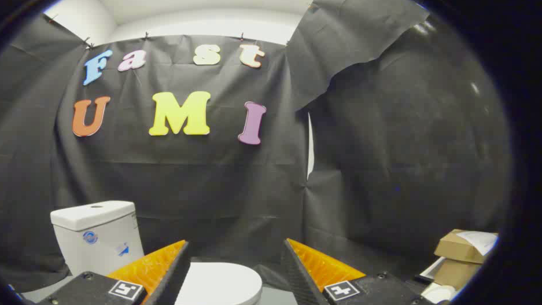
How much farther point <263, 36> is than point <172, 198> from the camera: 28 cm.
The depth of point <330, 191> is 95 cm.
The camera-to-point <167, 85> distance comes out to 105 cm.
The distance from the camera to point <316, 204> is 106 cm.
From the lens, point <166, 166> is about 104 cm away.
